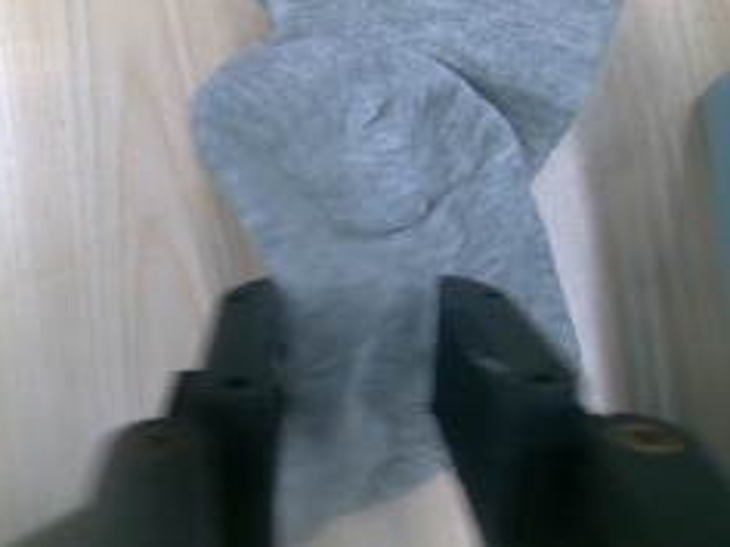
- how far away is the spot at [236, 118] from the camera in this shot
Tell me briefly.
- I'd estimate 13.4cm.
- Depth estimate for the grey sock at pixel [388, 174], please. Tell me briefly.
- Depth: 13.6cm.
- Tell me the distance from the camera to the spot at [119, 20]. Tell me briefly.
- Around 17.5cm.
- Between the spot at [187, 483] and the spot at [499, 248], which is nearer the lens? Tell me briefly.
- It's the spot at [187, 483].
